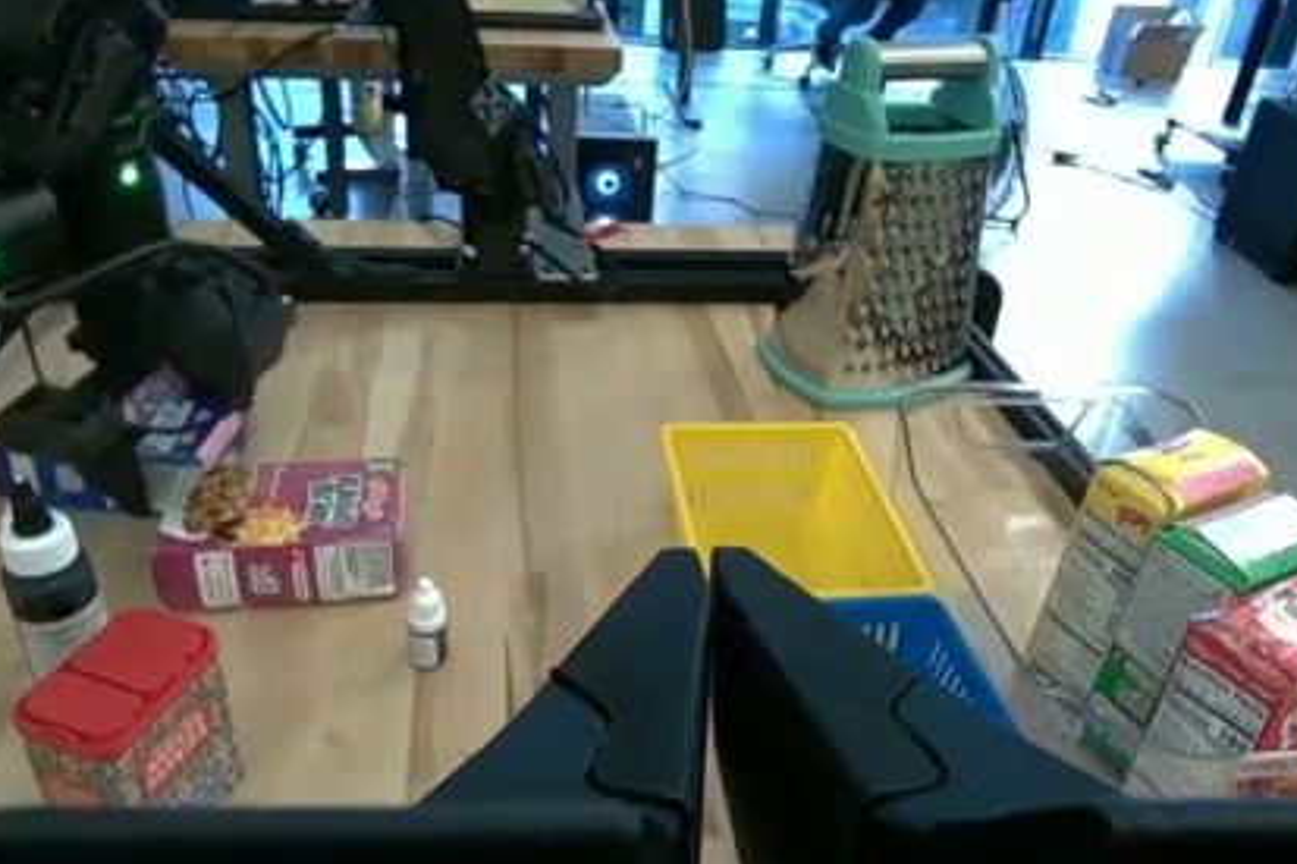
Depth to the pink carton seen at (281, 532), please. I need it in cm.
From the lens, the pink carton seen at (281, 532) is about 51.2 cm away.
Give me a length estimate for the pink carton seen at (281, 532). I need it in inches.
Judging from the image, the pink carton seen at (281, 532) is about 4.7 in long.
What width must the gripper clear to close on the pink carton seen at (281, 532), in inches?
The real-world width of the pink carton seen at (281, 532) is close to 3.0 in.
